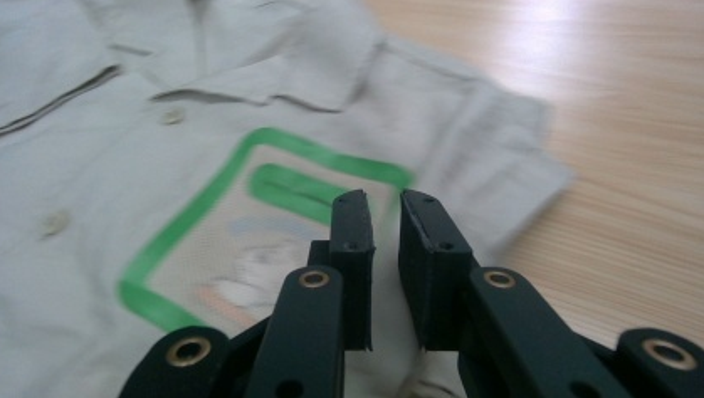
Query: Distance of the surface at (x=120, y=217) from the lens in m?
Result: 0.170 m
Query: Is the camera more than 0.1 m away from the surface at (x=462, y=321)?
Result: No
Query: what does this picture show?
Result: it shows a black two-jawed gripper over a light-coloured button-up shirt with a green-framed design, lying on a wood-look surface.
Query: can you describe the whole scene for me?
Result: a pale grey collared shirt with buttons is spread out on a light wood-grain surface. there's a patch or print with a thick green border on its front. the black jaws of a gripper reach in from the bottom, over the shirt.
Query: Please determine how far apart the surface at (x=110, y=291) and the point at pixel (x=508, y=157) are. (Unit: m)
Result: 0.190 m
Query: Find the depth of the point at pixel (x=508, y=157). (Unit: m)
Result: 0.180 m
